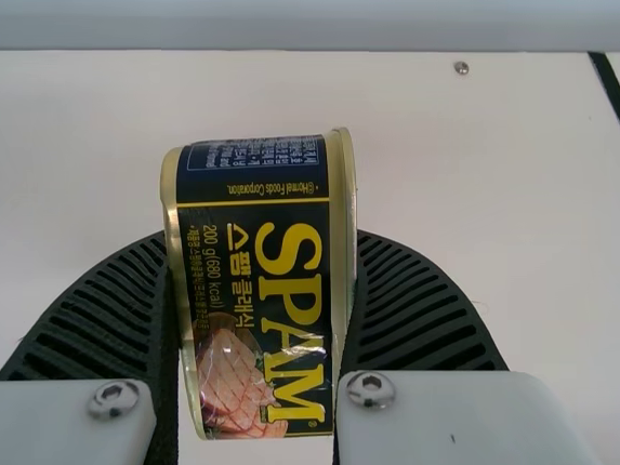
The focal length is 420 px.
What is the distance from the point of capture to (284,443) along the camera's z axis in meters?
0.258

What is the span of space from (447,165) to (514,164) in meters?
0.067

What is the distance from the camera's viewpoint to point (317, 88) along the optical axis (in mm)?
341

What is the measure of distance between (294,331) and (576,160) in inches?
15.04

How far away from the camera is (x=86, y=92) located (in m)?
0.290

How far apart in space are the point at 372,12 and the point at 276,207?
34.5 cm

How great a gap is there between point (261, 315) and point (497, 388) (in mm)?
61

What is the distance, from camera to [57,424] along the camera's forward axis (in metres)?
0.061

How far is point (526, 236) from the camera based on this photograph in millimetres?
350

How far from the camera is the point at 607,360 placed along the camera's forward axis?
33.5 centimetres

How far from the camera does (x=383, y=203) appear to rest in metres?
0.325

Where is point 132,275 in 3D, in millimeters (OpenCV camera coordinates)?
(-45, 11, 106)

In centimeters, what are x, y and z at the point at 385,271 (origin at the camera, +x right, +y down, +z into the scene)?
(1.9, 1.0, 11.0)

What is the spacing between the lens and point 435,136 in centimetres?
35.7

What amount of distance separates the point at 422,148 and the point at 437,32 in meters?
0.157

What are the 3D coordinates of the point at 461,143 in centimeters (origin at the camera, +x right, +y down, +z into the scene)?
(12.9, -7.6, 36.2)

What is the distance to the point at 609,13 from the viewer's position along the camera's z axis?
45.7 centimetres

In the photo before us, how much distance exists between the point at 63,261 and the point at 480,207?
30.9 cm

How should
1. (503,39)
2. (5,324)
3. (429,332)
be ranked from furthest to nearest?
(503,39), (5,324), (429,332)

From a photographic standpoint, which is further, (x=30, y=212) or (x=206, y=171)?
(x=30, y=212)

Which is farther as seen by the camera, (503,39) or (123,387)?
(503,39)

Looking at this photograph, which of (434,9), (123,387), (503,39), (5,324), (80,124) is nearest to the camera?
(123,387)

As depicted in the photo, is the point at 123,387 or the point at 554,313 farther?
the point at 554,313
